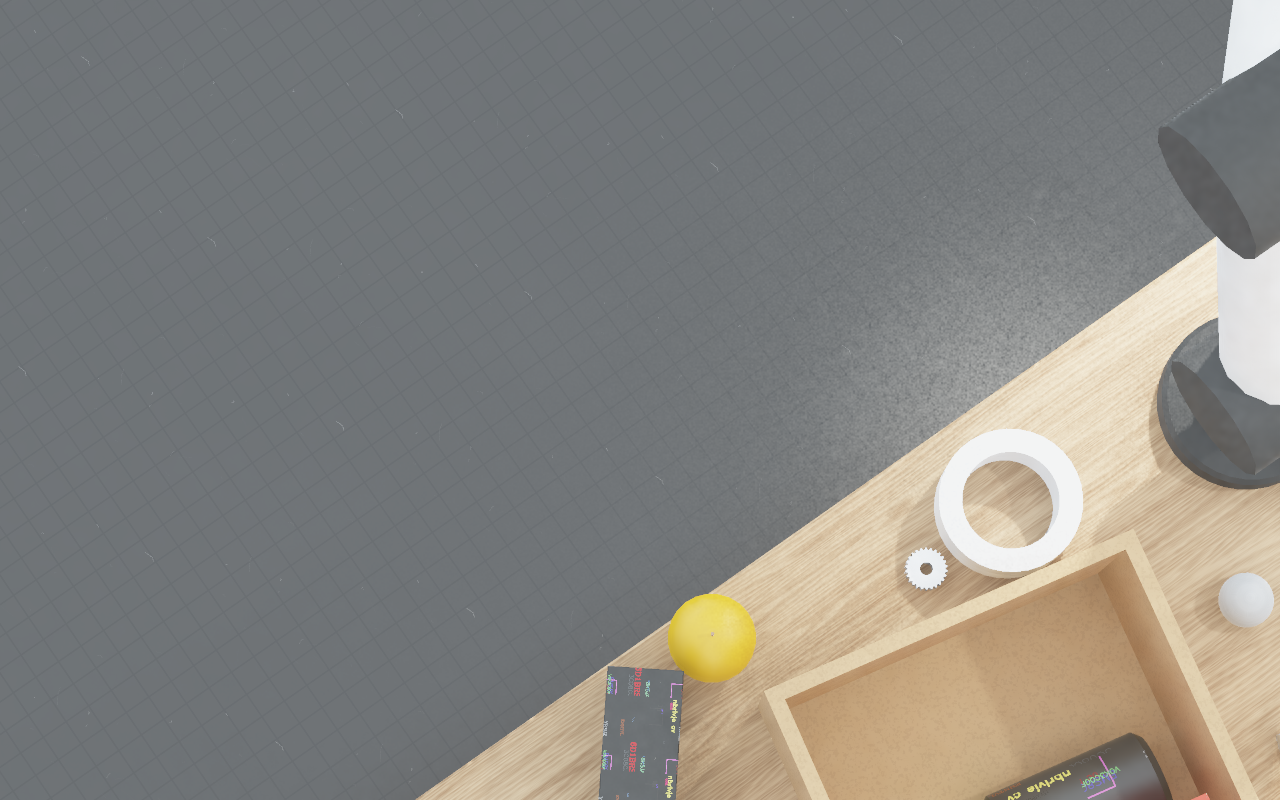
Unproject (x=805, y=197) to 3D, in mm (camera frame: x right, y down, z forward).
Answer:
(167, -204, 3497)

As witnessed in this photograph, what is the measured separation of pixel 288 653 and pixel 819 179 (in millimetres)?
711

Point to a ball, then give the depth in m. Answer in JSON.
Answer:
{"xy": [1246, 600], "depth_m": 2.698}

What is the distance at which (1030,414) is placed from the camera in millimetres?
2765

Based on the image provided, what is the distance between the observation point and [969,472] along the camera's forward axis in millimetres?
2710

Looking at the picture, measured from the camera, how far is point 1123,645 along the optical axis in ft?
8.97

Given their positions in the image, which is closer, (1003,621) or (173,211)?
(1003,621)

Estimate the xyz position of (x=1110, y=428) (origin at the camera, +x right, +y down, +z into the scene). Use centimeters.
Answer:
(37.4, 2.3, 276.3)

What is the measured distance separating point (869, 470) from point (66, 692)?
0.82m

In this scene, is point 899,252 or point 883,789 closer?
point 883,789

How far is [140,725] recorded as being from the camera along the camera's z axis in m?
3.42

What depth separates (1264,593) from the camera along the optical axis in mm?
2702

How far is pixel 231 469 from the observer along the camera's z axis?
11.345ft

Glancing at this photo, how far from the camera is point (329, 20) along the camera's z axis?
352.9cm

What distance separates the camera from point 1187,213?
3492mm

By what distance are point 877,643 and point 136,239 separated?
3.939 feet

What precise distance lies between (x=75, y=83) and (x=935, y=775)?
1.29 metres

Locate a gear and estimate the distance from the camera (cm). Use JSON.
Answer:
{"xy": [929, 560], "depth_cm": 273.6}

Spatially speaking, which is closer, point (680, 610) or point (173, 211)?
point (680, 610)
